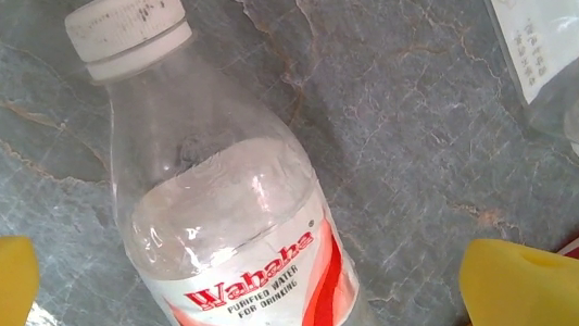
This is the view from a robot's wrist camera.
If this photo were printed on thin paper and viewed through the back against a light, would the white bottle cap at pixel <123, 32> appear to the left or right of the white-capped bottle at pixel <224, 218>?
A: left
B: right
B
If I drag the white bottle cap at pixel <123, 32> straight away from the white-capped bottle at pixel <224, 218>, which way does it move in the image, left or right?
A: right
B: left
B
